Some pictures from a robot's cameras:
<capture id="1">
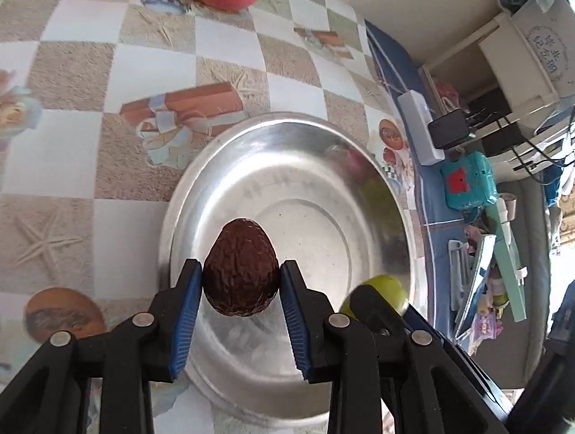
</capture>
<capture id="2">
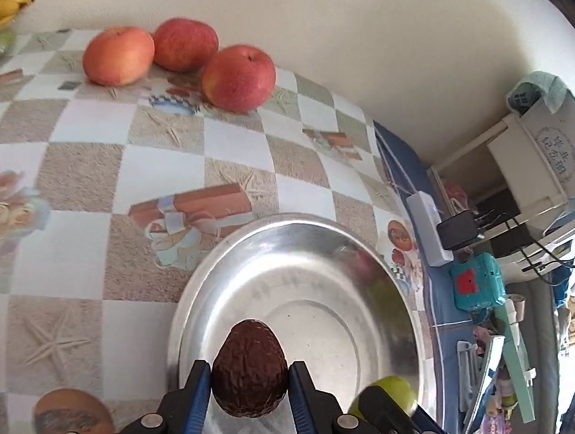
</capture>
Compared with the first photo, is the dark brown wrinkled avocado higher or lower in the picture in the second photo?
Lower
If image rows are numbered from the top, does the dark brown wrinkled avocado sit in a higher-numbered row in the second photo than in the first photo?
Yes
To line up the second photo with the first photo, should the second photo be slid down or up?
Up
